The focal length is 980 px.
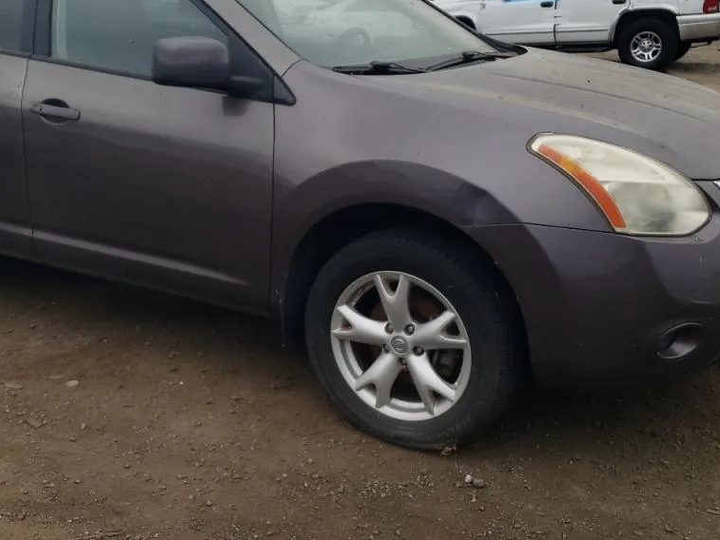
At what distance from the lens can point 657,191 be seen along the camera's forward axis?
299 centimetres

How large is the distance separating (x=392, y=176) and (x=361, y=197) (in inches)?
5.2

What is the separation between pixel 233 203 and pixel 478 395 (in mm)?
1079

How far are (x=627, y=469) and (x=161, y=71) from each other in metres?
2.03

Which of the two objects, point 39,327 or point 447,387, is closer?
point 447,387

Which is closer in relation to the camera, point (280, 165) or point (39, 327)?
point (280, 165)

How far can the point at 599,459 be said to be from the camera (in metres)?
3.35

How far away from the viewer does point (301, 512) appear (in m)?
3.02

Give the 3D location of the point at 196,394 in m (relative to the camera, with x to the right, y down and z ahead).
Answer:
(-0.63, 0.48, 3.80)

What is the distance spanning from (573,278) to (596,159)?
1.22 ft

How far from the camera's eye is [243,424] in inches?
141

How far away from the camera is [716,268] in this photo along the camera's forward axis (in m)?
2.98

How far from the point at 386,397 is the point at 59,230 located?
1.57 meters

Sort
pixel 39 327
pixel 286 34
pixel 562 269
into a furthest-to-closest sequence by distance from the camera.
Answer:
1. pixel 39 327
2. pixel 286 34
3. pixel 562 269

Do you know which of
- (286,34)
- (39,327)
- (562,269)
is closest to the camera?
(562,269)

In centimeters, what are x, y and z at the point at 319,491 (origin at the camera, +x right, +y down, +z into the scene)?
(-13, 70, 313)

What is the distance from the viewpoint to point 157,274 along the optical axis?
3767mm

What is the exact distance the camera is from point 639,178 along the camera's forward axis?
9.82 feet

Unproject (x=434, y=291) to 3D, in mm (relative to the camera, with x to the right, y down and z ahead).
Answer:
(233, 67, 3154)

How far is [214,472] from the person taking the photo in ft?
10.7

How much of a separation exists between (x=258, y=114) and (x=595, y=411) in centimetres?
162

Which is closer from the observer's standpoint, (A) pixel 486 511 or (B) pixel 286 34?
(A) pixel 486 511

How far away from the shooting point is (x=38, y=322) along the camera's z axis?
451 centimetres
